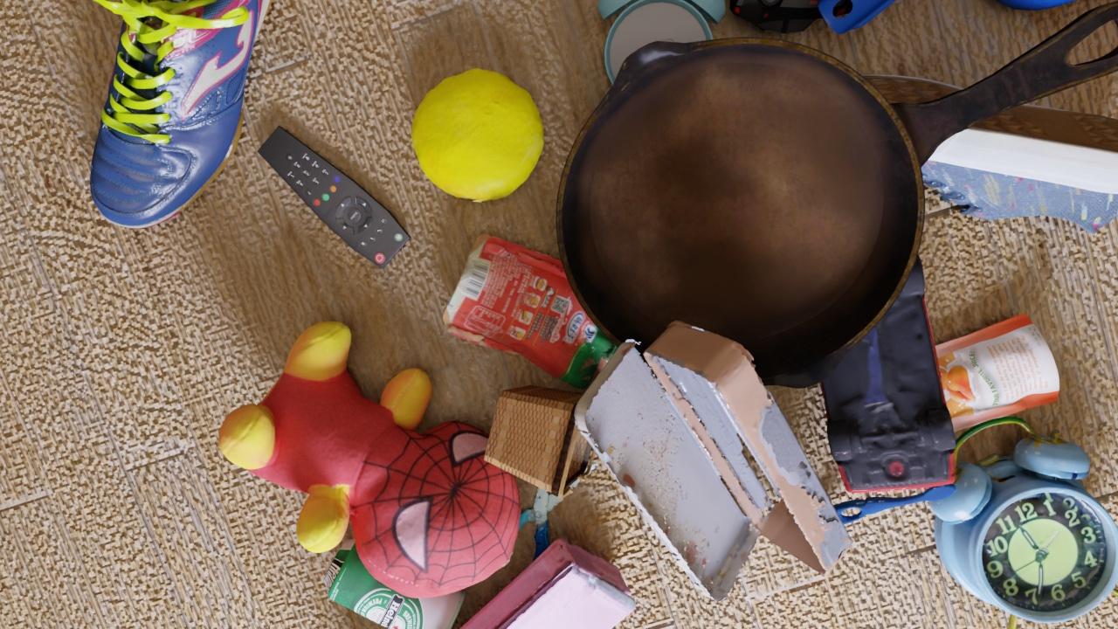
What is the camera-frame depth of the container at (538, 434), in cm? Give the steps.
Opposite edges: (557, 389), (557, 496)
True size parallel to the image plane ≈ 7.6 cm
Apparent size = 496 - 389 = 107 px
Focal length ≈ 800 px
Depth = focal length × true size / apparent size = 800 × 7.6 / 107 = 56.8 cm
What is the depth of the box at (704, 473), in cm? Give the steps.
Opposite edges: (679, 323), (819, 570)
True size parallel to the image plane ≈ 19.0 cm
Apparent size = √((819 - 679)² + (570 - 323)²) = 284 px
Depth = focal length × true size / apparent size = 800 × 19.0 / 284 = 53.5 cm
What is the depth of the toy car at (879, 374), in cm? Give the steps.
Opposite edges: (910, 273), (950, 483)
True size parallel to the image plane ≈ 15.3 cm
Apparent size = √((950 - 910)² + (483 - 273)²) = 214 px
Depth = focal length × true size / apparent size = 800 × 15.3 / 214 = 57.2 cm
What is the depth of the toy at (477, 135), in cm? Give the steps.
Opposite edges: (477, 68), (477, 202)
True size parallel to the image plane ≈ 9.5 cm
Apparent size = 202 - 68 = 134 px
Depth = focal length × true size / apparent size = 800 × 9.5 / 134 = 56.7 cm
